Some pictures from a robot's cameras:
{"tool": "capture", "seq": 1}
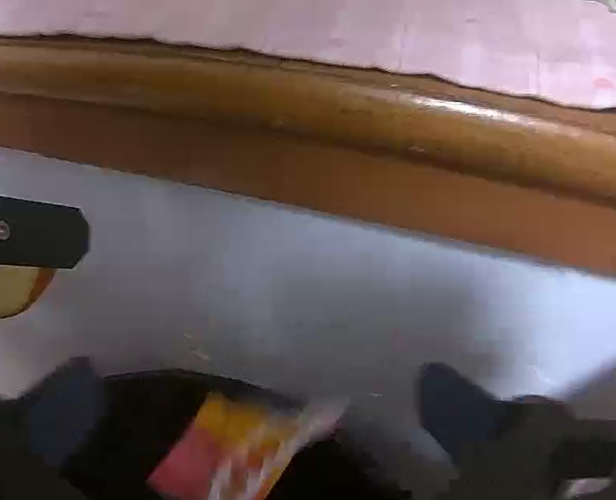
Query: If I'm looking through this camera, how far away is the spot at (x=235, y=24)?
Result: 18.8 cm
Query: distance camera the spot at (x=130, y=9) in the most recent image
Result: 19.8 cm
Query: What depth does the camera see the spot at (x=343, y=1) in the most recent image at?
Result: 20.2 cm
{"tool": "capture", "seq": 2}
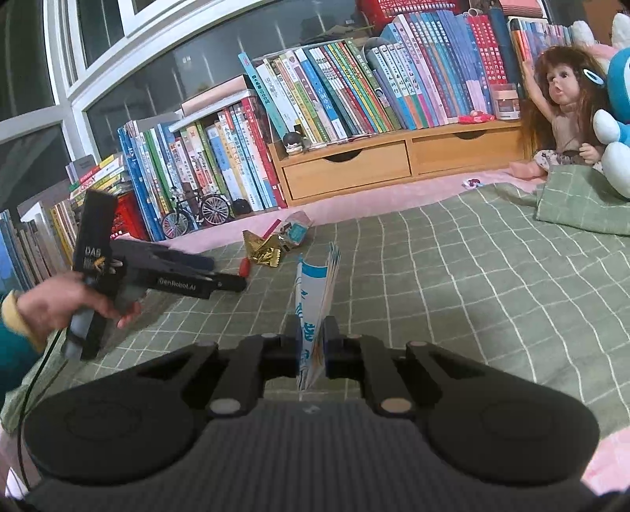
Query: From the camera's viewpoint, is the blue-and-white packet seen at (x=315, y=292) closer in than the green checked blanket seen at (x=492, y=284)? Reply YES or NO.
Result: YES
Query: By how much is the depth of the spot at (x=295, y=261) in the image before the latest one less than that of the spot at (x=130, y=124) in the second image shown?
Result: 24.9 cm
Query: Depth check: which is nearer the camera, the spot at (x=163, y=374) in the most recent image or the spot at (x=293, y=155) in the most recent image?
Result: The spot at (x=163, y=374) in the most recent image
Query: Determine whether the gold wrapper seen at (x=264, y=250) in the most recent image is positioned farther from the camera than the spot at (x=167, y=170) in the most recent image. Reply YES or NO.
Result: NO
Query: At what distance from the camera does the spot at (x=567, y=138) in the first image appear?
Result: 16.4 cm
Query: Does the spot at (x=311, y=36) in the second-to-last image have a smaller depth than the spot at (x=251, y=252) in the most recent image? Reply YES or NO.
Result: YES
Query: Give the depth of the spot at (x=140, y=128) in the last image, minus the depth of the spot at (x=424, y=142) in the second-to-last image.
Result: 35.6 cm
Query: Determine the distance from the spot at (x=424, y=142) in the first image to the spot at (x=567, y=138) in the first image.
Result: 4.5 cm
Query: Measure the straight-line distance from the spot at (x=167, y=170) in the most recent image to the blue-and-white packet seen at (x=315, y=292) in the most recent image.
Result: 59.8 cm
